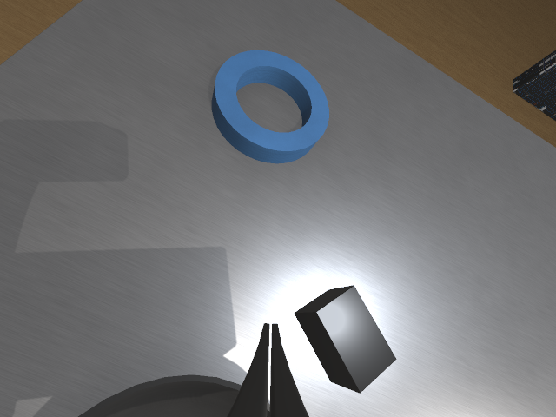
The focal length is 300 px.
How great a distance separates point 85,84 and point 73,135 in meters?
0.051

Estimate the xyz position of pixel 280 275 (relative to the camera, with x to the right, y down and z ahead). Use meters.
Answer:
(0.002, 0.057, 0.254)

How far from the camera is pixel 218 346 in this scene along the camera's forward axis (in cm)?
22.1

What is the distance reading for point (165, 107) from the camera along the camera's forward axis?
0.271 metres

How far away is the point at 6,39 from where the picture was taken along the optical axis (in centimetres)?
98.5

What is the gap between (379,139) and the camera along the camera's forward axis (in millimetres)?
346

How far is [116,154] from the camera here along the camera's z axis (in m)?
0.243

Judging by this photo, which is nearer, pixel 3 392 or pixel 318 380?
pixel 3 392

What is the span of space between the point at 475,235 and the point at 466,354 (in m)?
0.131

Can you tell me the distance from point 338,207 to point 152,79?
0.699 ft

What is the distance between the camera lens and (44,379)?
0.184 meters

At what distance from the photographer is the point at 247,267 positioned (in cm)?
24.7

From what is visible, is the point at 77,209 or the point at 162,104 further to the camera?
the point at 162,104

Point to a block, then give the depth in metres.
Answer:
(345, 338), 0.210 metres

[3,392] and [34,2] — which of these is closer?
[3,392]

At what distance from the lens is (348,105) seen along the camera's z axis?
348 mm

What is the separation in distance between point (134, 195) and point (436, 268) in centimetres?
29.8

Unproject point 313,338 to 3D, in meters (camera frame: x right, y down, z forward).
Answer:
(0.027, 0.101, 0.233)
